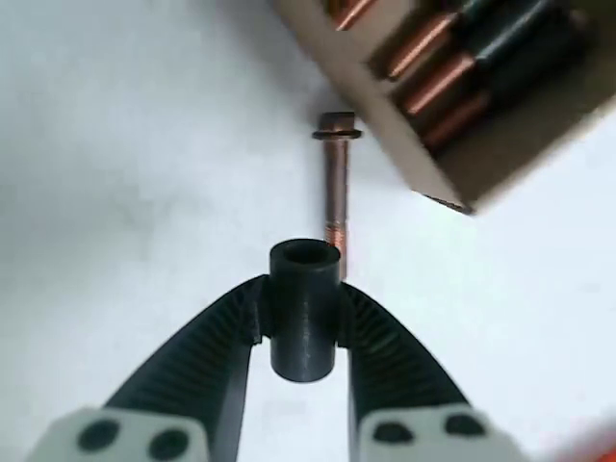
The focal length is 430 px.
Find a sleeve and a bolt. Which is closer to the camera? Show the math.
Sleeve: pixel (303, 289), depth ~ 12.2 cm
Bolt: pixel (335, 183), depth ~ 18.6 cm
Compare the depths: 12.2 < 18.6
Closer to the camera: sleeve
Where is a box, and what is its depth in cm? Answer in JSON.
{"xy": [396, 120], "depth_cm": 14.4}
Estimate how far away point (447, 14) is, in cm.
17.0
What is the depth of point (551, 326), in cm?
23.1
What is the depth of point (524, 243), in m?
0.216
